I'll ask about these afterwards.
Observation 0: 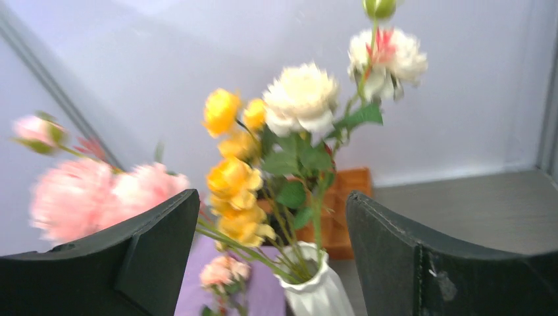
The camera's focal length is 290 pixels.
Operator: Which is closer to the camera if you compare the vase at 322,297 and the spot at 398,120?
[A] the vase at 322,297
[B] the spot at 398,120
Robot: A
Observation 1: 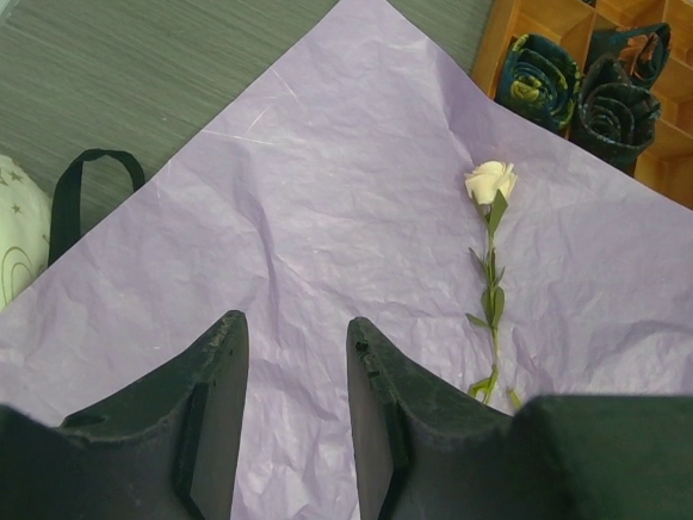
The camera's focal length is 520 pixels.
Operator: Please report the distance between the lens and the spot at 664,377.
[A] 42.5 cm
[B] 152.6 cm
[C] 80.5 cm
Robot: A
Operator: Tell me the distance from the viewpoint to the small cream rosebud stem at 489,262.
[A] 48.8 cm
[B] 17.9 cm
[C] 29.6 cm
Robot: A
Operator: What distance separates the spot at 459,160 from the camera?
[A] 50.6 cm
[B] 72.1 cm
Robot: A
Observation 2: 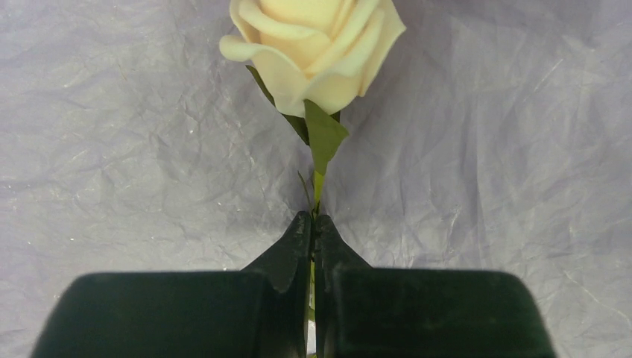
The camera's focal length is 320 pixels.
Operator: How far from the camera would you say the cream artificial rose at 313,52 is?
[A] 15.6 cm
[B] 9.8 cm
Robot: B
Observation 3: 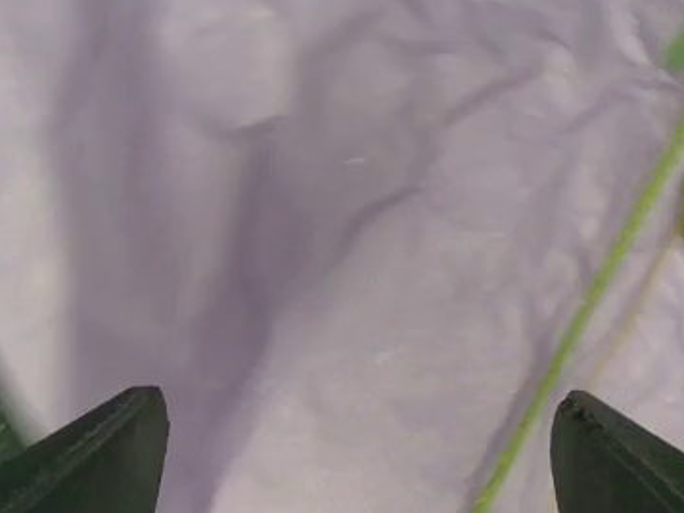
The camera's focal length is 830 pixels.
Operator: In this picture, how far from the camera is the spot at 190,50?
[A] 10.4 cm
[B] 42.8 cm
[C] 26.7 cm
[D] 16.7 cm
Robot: C
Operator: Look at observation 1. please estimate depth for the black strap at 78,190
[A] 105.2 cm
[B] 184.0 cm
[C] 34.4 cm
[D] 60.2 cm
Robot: C
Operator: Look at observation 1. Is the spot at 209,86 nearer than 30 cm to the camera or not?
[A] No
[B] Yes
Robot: A
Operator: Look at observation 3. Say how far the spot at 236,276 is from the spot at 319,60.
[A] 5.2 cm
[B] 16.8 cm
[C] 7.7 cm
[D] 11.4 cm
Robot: C
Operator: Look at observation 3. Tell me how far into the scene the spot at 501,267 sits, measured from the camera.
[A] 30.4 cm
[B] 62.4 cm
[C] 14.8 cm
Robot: A
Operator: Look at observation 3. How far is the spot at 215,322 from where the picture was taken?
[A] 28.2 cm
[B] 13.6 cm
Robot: A
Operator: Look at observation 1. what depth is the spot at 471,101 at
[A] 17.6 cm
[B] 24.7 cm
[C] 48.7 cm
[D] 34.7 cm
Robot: C
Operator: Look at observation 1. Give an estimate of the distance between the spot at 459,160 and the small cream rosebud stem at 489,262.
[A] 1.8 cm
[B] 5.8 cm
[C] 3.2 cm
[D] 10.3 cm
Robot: D
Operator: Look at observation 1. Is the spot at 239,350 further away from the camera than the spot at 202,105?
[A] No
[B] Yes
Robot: A
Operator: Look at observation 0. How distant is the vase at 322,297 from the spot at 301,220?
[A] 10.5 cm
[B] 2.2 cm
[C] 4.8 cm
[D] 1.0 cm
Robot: A
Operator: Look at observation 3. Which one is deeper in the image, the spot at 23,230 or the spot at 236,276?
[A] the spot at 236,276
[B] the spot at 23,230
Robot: A
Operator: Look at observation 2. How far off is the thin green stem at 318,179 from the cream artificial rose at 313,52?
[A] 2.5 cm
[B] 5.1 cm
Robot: B
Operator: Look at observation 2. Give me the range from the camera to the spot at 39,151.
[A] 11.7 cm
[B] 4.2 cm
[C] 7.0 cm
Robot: A
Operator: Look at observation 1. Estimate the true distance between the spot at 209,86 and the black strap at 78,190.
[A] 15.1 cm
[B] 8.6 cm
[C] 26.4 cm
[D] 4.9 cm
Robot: A
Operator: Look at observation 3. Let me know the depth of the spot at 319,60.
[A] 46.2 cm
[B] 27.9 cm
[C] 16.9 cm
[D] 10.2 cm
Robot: B
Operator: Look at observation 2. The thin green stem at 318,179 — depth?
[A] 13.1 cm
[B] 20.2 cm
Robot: A
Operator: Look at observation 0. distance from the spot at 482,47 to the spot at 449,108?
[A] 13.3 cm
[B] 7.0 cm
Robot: A
